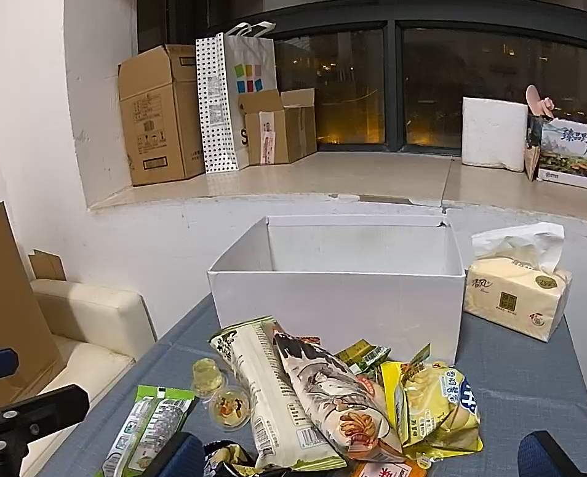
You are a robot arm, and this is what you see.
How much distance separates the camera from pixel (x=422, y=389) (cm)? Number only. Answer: 28.1
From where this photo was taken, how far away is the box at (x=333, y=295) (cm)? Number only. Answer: 39.6
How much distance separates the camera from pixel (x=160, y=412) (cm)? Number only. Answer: 36.4
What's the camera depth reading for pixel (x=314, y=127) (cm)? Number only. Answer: 117.7
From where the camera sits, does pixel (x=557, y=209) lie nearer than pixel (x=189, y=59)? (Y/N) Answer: Y
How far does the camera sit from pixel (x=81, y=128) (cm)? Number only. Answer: 92.2
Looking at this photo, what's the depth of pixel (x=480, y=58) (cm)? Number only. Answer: 93.6
